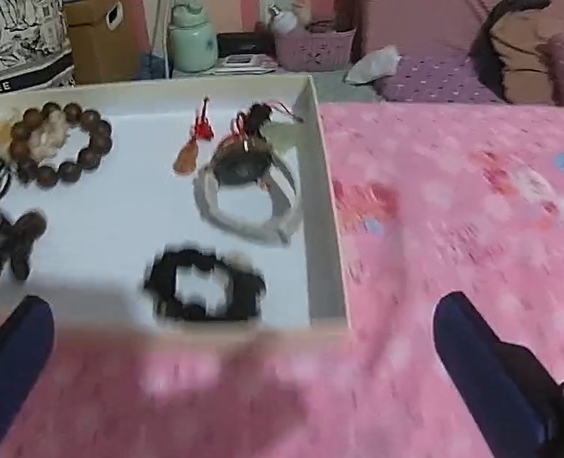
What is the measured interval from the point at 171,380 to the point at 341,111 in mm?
267

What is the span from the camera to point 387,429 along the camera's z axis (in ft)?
0.714

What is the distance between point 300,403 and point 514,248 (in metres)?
0.168

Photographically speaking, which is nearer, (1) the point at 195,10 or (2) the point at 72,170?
(2) the point at 72,170

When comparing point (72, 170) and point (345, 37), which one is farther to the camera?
point (345, 37)

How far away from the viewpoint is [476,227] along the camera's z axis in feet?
0.966

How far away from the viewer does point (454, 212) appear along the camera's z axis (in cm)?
30.5

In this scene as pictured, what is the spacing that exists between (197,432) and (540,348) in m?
0.194

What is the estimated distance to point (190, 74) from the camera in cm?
105.3

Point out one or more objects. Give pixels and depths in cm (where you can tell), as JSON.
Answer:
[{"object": "purple basket", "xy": [316, 47], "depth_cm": 99.5}, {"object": "green bottle", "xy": [191, 43], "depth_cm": 100.3}, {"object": "brown bead bracelet", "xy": [67, 141]}, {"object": "printed paper bag", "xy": [7, 43], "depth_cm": 63.3}, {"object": "cardboard box", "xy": [101, 35], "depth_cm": 83.4}, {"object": "black scrunchie", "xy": [206, 284], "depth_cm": 28.0}]

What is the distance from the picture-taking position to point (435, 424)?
0.216 meters

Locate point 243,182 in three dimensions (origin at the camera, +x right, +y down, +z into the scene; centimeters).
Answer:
(-2.7, -3.3, 32.6)

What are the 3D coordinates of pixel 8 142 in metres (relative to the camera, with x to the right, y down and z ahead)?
(-0.231, -0.067, 0.340)

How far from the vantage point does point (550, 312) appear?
0.249 metres

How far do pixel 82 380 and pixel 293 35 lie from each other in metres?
0.926

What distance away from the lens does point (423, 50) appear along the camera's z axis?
38.50 inches

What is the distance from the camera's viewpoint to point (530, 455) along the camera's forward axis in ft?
0.218

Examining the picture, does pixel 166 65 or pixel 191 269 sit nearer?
pixel 191 269
